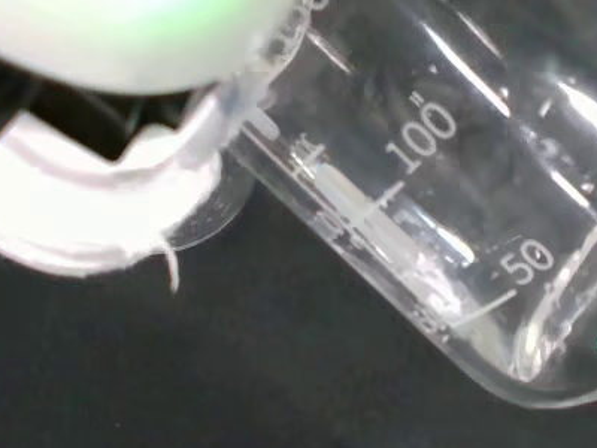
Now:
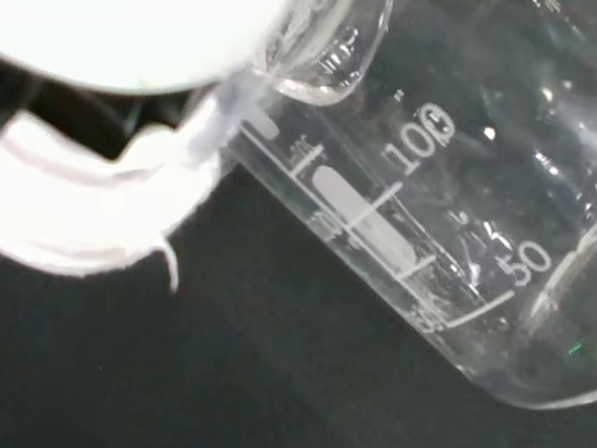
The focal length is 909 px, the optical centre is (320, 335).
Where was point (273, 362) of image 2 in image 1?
[302, 402]
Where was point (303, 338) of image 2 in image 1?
[333, 374]
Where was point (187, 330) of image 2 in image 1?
[206, 377]
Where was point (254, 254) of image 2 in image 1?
[271, 293]
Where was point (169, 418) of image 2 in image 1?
out of view
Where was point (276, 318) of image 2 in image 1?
[301, 356]
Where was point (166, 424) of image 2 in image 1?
out of view
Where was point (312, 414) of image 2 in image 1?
out of view
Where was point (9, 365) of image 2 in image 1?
[22, 429]
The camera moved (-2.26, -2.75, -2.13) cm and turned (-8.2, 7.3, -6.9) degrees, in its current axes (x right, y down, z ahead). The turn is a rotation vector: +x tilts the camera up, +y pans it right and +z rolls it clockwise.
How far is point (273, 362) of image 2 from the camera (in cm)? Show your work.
Same point in image 1: (302, 402)
Lens distortion: small
Corrected for the turn = (302, 402) rotated by (8.2, -7.3, 6.9) degrees = (185, 262)
Disparity in y = 262 - 362 = -100 px
Pixels from centre = 262 - 335 = -73 px
Depth = (focal length * move down - pixels from centre * move ahead) / disparity = (909 * (-2.75) - (-73) * (-2.13)) / (-100) = (-2499.75 - 155.49) / (-100) = -2655.24 / (-100) = 26.6 cm
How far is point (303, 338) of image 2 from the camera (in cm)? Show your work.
Same point in image 1: (333, 374)
Lens distortion: small
Corrected for the turn = (333, 374) rotated by (8.2, -7.3, 6.9) degrees = (220, 238)
Disparity in y = 238 - 338 = -100 px
Pixels from centre = 238 - 335 = -97 px
Depth = (focal length * move down - pixels from centre * move ahead) / disparity = (909 * (-2.75) - (-97) * (-2.13)) / (-100) = (-2499.75 - 206.61) / (-100) = -2706.36 / (-100) = 27.1 cm
